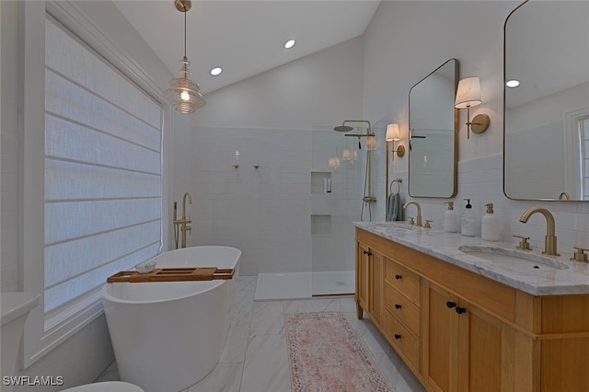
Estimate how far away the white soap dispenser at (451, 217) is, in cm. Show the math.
Edges: (451, 201), (451, 232)
True span ≈ 23.6 cm
Apparent span = 232 - 201 = 31 px
Focal length ≈ 250 px
Distance = focal length × true span / apparent span = 250 × 23.6 / 31 = 190.3 cm
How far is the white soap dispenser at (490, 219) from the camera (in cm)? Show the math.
Edges: (490, 202), (490, 241)
True span ≈ 23.1 cm
Apparent span = 241 - 202 = 39 px
Distance = focal length × true span / apparent span = 250 × 23.1 / 39 = 148.1 cm
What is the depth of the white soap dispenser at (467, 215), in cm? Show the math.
Edges: (469, 199), (468, 236)
True span ≈ 24.9 cm
Apparent span = √((469 - 468)² + (236 - 199)²) = 37 px
Distance = focal length × true span / apparent span = 250 × 24.9 / 37 = 168.2 cm
